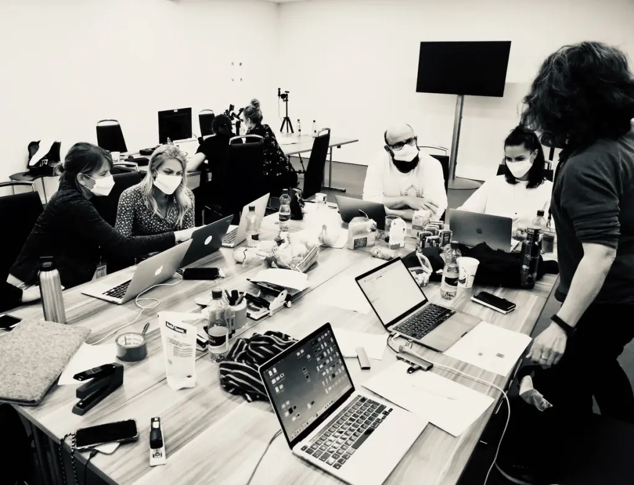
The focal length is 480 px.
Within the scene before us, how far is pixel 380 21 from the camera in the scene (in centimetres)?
782

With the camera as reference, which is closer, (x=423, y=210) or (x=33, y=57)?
(x=423, y=210)

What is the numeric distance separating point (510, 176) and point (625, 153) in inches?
59.1

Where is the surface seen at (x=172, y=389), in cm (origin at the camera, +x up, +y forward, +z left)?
(-45, 146, 44)

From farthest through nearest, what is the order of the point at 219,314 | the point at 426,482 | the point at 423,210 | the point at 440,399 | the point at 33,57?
the point at 33,57 > the point at 423,210 > the point at 219,314 > the point at 440,399 > the point at 426,482

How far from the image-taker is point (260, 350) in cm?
154

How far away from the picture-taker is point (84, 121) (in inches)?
243

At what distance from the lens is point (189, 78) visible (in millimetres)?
7539

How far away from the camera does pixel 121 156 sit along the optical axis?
4.99 metres

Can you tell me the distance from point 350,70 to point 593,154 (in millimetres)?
7340

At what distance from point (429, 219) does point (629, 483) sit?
5.96ft

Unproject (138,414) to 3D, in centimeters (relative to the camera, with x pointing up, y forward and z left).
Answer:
(-48, 134, 50)

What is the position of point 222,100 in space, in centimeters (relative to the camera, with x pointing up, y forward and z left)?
(244, 820, 162)

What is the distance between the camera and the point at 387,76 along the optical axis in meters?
7.98

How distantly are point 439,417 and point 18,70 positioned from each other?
5.95 m

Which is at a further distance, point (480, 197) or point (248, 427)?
point (480, 197)

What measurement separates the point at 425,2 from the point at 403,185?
515 cm

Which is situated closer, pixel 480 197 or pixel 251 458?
pixel 251 458

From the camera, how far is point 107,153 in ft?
8.21

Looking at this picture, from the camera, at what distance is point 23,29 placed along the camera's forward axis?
5316 mm

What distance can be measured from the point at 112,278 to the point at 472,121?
6484 mm

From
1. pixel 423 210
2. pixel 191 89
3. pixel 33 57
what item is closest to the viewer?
pixel 423 210

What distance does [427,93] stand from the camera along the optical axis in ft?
25.1
